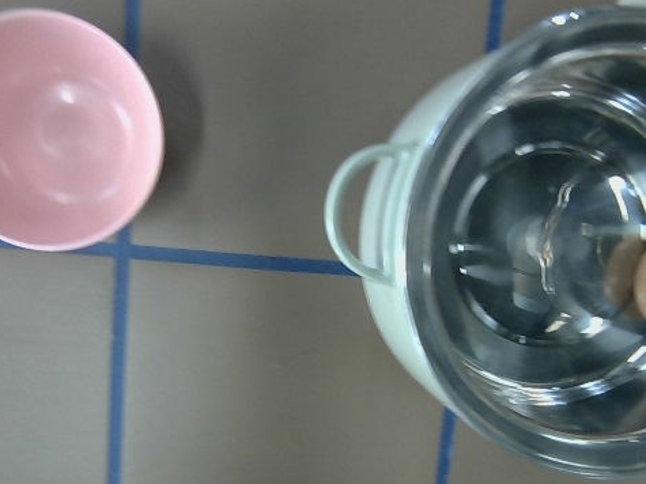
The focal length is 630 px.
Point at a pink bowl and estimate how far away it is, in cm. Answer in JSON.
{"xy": [42, 123], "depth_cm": 40.4}
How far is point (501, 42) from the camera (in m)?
0.431
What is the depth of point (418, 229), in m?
0.309
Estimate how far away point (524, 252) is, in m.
0.418
